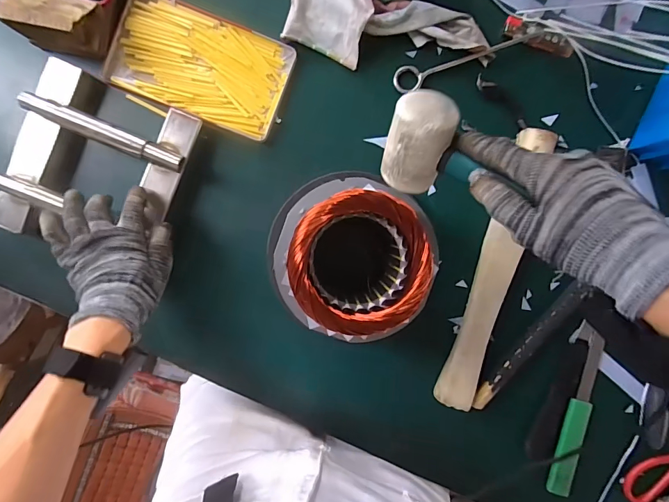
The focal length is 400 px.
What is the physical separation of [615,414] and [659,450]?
2.59 inches

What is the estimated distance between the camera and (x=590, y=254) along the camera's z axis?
0.758ft

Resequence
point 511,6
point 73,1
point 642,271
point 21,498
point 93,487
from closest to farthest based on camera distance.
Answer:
point 642,271, point 21,498, point 73,1, point 511,6, point 93,487

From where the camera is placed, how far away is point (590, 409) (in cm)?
48.5

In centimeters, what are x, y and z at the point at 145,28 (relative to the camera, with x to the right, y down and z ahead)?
(-21.7, -25.6, 45.6)

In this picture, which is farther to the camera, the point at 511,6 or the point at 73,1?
the point at 511,6

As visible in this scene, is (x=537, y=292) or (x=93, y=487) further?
(x=93, y=487)

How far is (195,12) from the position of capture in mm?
456

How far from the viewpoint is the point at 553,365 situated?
1.586 ft

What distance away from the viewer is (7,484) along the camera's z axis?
268 millimetres

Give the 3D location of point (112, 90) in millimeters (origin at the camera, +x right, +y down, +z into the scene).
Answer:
(-262, -189, 466)

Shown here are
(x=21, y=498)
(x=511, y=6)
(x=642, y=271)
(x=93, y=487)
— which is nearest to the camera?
(x=642, y=271)

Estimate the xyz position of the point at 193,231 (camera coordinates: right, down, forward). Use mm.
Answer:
(-163, -22, 459)

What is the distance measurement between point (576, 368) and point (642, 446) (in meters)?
0.123

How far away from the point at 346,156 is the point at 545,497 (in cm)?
48.6

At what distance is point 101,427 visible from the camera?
65.7 cm

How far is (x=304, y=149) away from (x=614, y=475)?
1.824 feet

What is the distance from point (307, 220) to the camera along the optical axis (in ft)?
1.137

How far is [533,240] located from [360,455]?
369 mm

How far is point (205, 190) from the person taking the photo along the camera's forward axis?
1.510 ft

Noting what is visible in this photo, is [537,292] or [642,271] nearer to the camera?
[642,271]

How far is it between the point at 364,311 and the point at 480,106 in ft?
0.951

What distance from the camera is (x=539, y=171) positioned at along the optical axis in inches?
9.87
